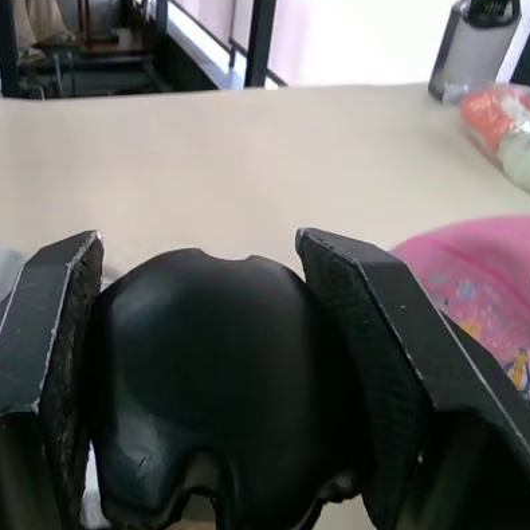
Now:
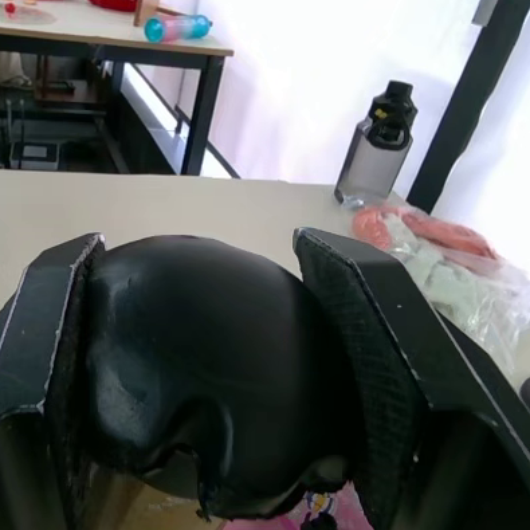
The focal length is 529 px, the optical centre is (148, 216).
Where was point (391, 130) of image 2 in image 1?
[496, 5]
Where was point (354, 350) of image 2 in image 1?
on the gripper
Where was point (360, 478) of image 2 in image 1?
on the gripper
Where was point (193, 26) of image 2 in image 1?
out of view
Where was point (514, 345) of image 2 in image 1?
out of view
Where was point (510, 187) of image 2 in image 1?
out of view
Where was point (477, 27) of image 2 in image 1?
out of view
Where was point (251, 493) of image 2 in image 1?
on the gripper
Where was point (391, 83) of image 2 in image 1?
out of view
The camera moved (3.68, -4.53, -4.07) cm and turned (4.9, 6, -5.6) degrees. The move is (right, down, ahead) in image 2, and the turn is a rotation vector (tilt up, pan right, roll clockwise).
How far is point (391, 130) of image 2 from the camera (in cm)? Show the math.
In image 1: (496, 5)
Lens distortion: too large to triangulate
Estimated depth ≈ 77.6 cm
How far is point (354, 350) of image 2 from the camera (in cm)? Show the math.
In image 1: it moves with the camera, so can't triangulate
Estimated depth ≈ 7.1 cm
